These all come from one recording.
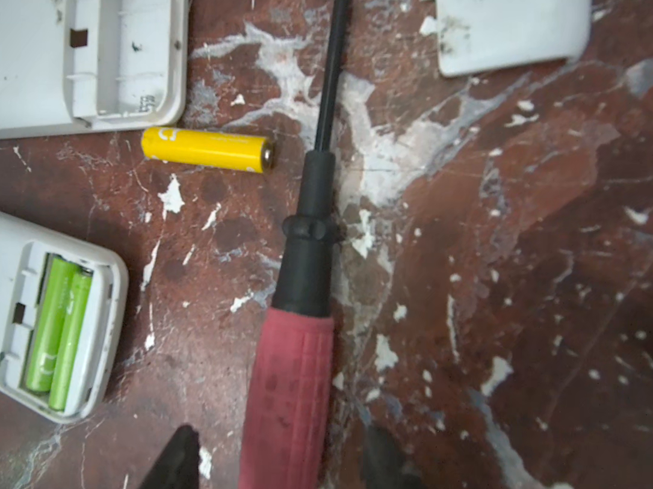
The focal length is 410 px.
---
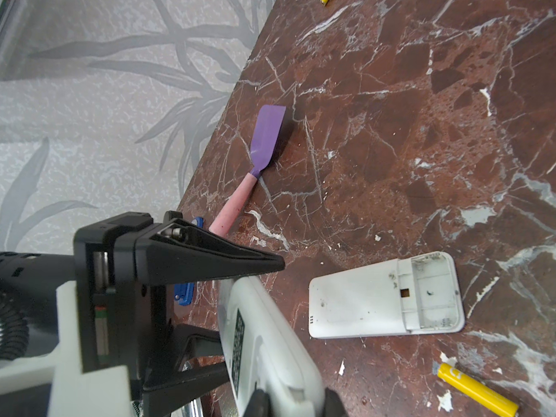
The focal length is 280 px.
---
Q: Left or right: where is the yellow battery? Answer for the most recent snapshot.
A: right
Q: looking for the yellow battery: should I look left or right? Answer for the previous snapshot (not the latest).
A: left
